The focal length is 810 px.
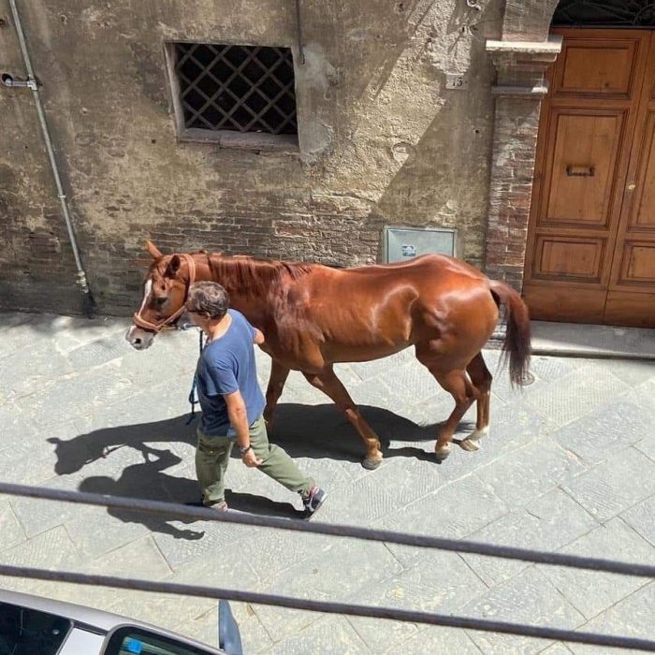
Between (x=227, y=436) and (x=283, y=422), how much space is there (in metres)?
1.49

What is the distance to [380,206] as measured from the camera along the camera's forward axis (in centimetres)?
685

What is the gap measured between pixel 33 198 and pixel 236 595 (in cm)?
575

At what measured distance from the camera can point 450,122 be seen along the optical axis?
6348 mm

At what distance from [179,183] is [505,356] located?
10.5 feet

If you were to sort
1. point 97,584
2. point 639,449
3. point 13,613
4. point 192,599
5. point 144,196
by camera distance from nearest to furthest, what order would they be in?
point 97,584 < point 13,613 < point 192,599 < point 639,449 < point 144,196

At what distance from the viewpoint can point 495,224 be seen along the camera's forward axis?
21.9 ft

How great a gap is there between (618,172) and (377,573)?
12.1 ft

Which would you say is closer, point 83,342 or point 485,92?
point 485,92

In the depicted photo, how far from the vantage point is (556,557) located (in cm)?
232

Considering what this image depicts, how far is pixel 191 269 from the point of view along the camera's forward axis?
17.0ft

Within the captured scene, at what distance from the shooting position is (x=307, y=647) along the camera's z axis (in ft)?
15.3

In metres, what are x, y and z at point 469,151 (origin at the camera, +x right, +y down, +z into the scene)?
(1.12, -1.40, 6.44)

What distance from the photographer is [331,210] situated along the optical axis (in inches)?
275

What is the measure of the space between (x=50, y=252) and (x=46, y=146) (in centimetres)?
109

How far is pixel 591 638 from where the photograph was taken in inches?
91.4

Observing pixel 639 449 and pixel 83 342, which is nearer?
pixel 639 449

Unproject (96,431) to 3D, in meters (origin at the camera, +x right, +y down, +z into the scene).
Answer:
(-1.80, 0.82, 6.35)

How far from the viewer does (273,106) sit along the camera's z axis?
6.77m

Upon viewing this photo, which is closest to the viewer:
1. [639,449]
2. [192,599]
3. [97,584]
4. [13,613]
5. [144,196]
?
[97,584]

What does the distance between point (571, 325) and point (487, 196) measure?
1.53 m

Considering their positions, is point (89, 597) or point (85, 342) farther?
point (85, 342)

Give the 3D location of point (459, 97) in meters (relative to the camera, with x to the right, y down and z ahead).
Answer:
(1.02, -1.76, 6.23)
